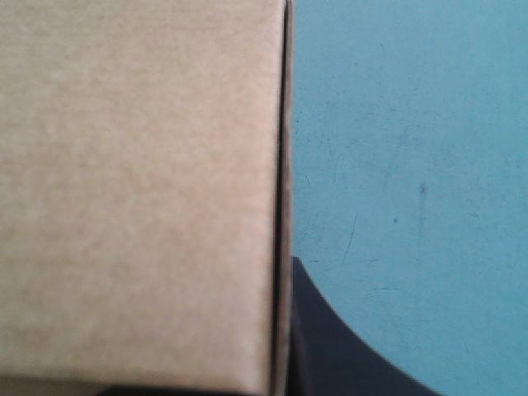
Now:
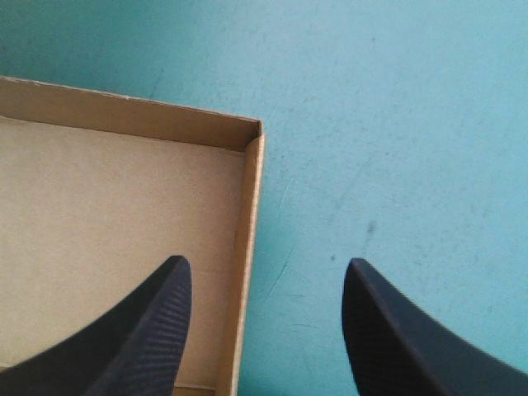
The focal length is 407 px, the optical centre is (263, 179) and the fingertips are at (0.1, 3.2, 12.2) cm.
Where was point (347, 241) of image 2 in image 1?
[405, 203]
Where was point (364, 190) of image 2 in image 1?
[407, 158]
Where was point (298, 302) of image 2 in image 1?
[373, 266]
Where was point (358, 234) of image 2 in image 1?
[413, 196]
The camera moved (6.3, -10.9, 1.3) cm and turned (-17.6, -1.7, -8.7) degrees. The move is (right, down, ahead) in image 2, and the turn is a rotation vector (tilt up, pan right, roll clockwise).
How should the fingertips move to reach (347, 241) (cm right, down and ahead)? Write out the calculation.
Match in image 1: (405, 203)
Lens distortion: small
With the camera's turn undone = (405, 203) rotated by (17.6, 1.7, 8.7) degrees = (426, 99)
Disparity in y = 99 - 241 = -142 px
Pixels from centre = 99 - 179 = -80 px
Depth = (focal length · move down - pixels from centre · move ahead) / disparity = (407 · (-10.9) - (-80) · 1.3) / (-142) = (-4436.3 - (-104)) / (-142) = -4332.3 / (-142) = 30.5 cm
Right of the camera = (x - centre x) · depth / focal length = (347 - 263) · 30.5 / 407 = 6.3 cm
Down from the camera = (y - centre y) · depth / focal length = (241 - 179) · 30.5 / 407 = 4.6 cm
From the fingertips = (right, down, depth) - fingertips = (6.3, 4.6, 30.5) - (0.1, 3.2, 12.2) = (6.2, 1.4, 18.3) cm
If I closed now, would that point be between the fingertips? no
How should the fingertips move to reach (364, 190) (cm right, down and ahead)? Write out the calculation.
Match in image 1: (407, 158)
Lens distortion: small
With the camera's turn undone = (407, 158) rotated by (17.6, 1.7, 8.7) degrees = (441, 51)
Disparity in y = 51 - 190 = -139 px
Pixels from centre = 51 - 179 = -128 px
Depth = (focal length · move down - pixels from centre · move ahead) / disparity = (407 · (-10.9) - (-128) · 1.3) / (-139) = (-4436.3 - (-166.4)) / (-139) = -4269.9 / (-139) = 30.7 cm
Right of the camera = (x - centre x) · depth / focal length = (364 - 263) · 30.7 / 407 = 7.6 cm
Down from the camera = (y - centre y) · depth / focal length = (190 - 179) · 30.7 / 407 = 0.8 cm
From the fingertips = (right, down, depth) - fingertips = (7.6, 0.8, 30.7) - (0.1, 3.2, 12.2) = (7.5, -2.4, 18.5) cm
If I closed now, would that point be between the fingertips? no
